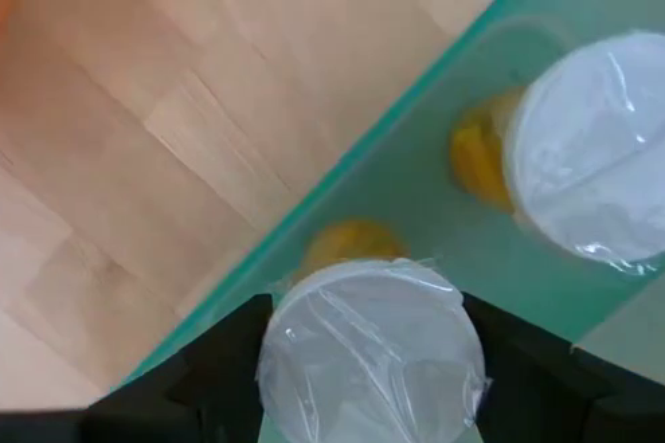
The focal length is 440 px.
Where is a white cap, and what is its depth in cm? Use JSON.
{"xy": [372, 365], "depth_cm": 8.4}
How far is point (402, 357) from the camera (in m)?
0.084
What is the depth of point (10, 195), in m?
0.167
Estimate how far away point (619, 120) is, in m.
0.085
